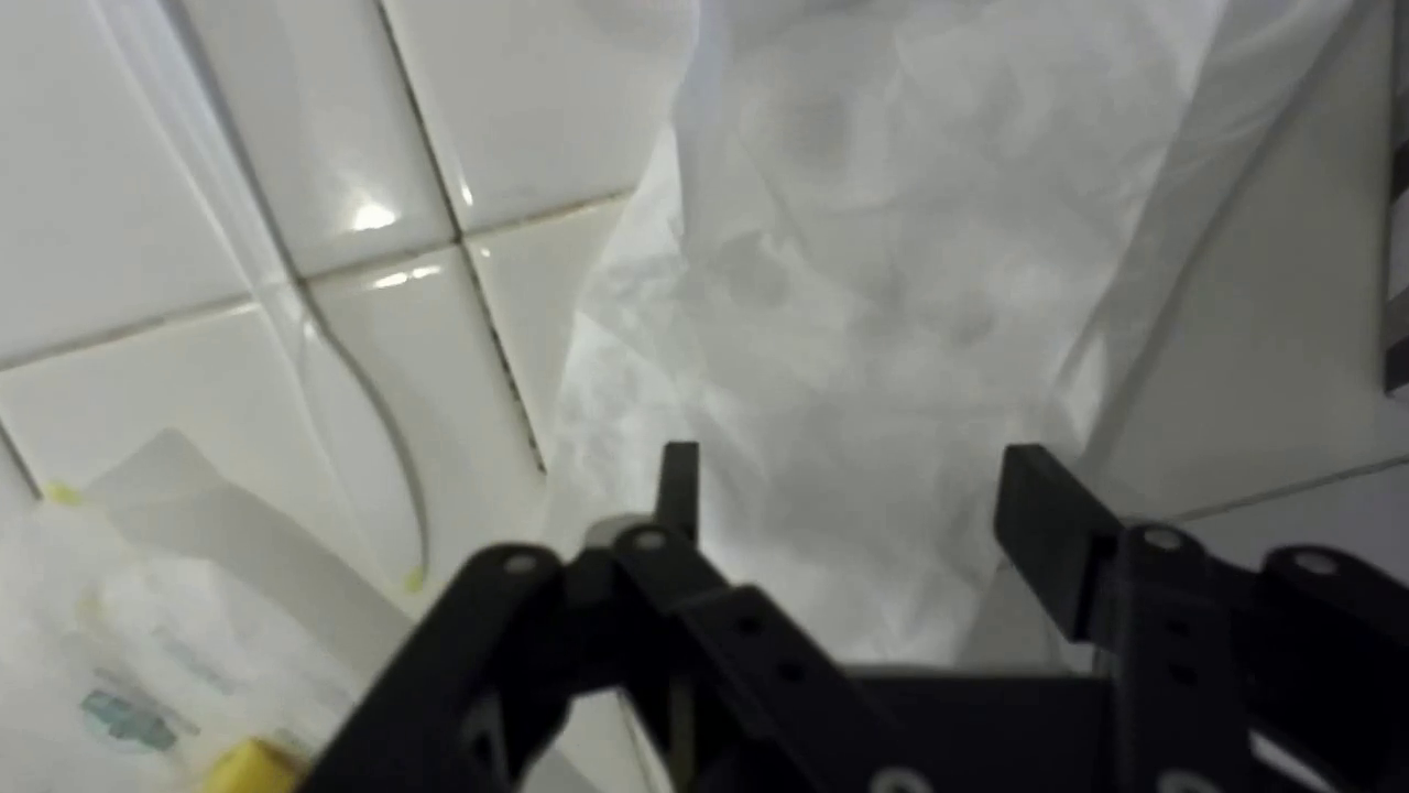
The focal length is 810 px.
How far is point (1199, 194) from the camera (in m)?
0.172
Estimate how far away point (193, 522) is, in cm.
18.6
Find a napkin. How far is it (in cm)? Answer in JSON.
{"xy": [869, 288], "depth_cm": 17.1}
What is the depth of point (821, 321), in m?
0.172
